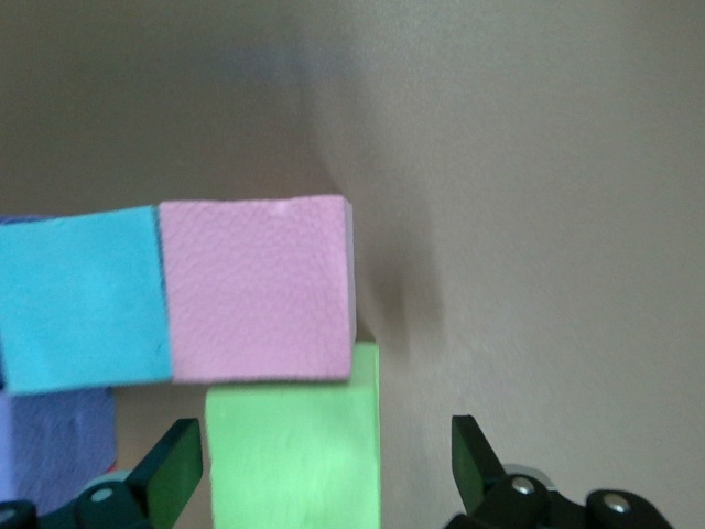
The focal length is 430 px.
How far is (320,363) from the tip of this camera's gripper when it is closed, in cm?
3.6

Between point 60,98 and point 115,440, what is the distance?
168 millimetres

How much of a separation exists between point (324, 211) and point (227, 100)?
0.324 ft

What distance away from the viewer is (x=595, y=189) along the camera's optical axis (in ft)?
0.648

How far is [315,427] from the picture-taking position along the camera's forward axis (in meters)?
0.148

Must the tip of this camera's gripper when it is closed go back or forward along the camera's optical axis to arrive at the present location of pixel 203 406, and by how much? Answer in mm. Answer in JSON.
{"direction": "forward", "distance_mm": 47}

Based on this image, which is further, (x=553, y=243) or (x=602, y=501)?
(x=553, y=243)

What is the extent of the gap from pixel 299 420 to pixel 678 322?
185mm

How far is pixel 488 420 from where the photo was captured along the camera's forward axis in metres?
0.209

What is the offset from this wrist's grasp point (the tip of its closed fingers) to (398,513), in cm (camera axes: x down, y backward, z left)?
(6.5, -5.1, -3.3)

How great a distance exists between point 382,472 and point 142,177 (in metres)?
0.185

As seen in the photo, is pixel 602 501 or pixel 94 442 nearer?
pixel 602 501

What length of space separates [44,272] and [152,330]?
0.041m

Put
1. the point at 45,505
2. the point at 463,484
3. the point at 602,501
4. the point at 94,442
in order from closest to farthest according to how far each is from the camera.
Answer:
the point at 602,501 → the point at 463,484 → the point at 45,505 → the point at 94,442

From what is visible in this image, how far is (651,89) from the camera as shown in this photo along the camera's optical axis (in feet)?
0.632

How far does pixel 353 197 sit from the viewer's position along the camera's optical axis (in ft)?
0.657

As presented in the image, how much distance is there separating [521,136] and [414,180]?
2.09 inches

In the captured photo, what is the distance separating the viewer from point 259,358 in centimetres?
14.1

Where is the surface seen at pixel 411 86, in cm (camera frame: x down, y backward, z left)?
(-8.3, -19.5, -2.6)

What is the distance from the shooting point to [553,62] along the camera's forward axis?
19.3 cm

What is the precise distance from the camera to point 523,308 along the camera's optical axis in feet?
0.667

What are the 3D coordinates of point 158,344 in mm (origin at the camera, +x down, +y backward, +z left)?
(26, -143, 67)

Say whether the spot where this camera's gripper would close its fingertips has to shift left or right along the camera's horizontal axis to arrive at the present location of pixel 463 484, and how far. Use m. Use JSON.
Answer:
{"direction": "right", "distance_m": 0.045}

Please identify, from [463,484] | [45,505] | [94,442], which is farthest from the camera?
[94,442]

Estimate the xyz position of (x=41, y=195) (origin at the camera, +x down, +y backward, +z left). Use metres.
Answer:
(-0.034, -0.203, 0.151)

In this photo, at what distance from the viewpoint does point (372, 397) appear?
0.485 ft
